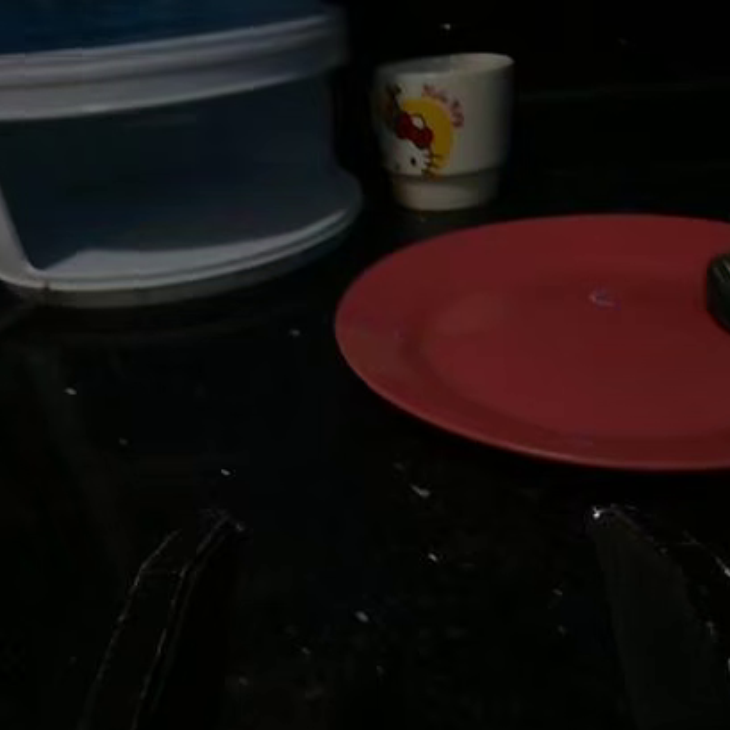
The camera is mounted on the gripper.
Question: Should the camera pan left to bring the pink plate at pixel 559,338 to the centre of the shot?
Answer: no

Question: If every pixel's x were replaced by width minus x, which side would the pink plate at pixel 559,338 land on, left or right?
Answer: left

